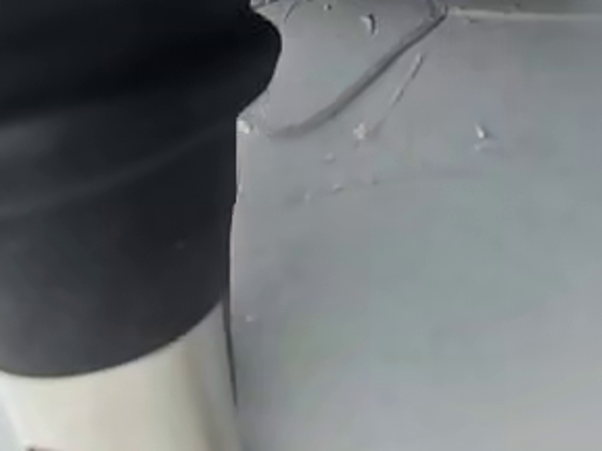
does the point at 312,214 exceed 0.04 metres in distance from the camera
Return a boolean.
True
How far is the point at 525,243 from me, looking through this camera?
0.090 metres.
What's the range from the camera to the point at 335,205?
0.088 metres.
